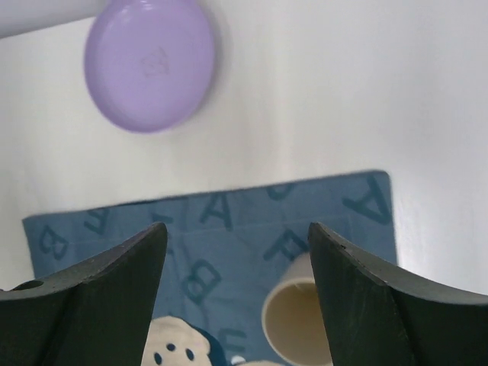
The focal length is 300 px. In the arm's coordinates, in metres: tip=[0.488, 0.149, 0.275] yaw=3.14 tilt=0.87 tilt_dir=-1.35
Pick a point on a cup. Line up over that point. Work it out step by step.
Cup: pixel (292, 322)
Spot straight below the gripper: (286, 195)
Error right in the picture ≈ 0.015 m
Error up in the picture ≈ -0.135 m
Picture right, in the arm's axes = (cos(yaw), sin(yaw)) = (cos(3.14), sin(3.14)) = (-1.000, 0.002)
Picture up, in the arm's axes = (-sin(yaw), cos(yaw)) = (-0.002, -1.000)
Move = error right × picture right + error up × picture up = 0.015 × (-1.000, 0.002) + (-0.135) × (-0.002, -1.000) = (-0.015, 0.135) m
Goal = tip + move = (0.488, 0.149) + (-0.015, 0.135) = (0.473, 0.284) m
Length of the move = √((-0.015)² + 0.135²) = 0.136 m
Already lined up (within 0.02 m)? 0.136 ≥ 0.02, so no
